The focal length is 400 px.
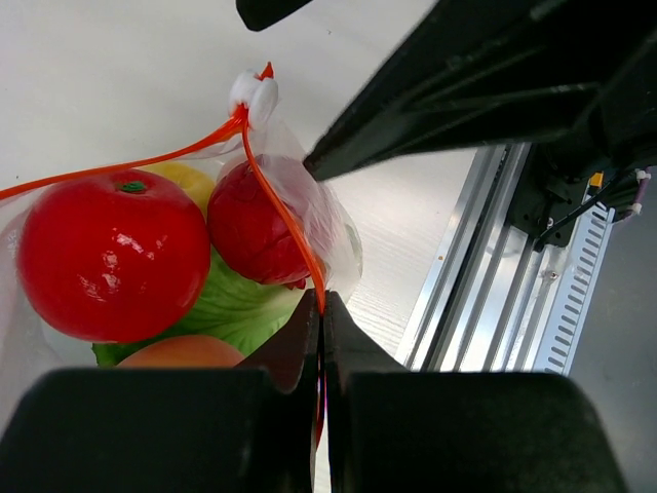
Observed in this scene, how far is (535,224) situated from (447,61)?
366 millimetres

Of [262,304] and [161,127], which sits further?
[161,127]

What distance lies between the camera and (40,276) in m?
0.153

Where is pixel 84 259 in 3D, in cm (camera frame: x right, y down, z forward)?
(-9.3, 0.3, 15.0)

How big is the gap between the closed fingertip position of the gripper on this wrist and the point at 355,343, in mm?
56

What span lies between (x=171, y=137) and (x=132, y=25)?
0.360ft

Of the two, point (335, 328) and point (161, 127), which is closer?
point (335, 328)

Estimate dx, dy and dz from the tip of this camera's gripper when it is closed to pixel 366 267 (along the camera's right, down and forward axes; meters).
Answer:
(0.036, -0.003, 0.217)

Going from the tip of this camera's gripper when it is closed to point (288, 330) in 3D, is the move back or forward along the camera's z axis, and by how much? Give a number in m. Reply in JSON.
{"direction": "back", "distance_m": 0.047}

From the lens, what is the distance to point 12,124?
0.321 m

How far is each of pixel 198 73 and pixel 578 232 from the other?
1.350ft

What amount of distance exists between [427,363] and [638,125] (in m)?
0.257

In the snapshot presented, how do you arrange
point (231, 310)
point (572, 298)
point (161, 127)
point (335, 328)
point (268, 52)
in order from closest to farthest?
point (335, 328) < point (231, 310) < point (161, 127) < point (268, 52) < point (572, 298)

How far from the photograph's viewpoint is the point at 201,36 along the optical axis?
1.198 feet

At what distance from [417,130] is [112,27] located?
35.7 centimetres

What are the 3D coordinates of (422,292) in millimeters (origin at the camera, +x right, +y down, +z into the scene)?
(87, 39, 376)

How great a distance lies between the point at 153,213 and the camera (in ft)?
0.537

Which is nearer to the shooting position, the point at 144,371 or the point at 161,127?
the point at 144,371

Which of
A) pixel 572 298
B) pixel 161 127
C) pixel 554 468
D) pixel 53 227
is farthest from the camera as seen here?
pixel 572 298

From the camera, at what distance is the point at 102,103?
13.32 inches

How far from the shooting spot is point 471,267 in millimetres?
393

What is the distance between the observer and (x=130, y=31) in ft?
1.155

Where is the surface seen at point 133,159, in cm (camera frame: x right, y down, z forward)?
(-16.6, -7.7, 33.7)

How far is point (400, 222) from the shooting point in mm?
380

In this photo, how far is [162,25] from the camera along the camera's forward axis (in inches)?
14.14

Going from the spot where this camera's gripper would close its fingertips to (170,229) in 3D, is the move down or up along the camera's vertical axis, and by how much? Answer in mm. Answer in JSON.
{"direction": "up", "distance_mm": 28}

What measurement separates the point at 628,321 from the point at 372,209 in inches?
11.91
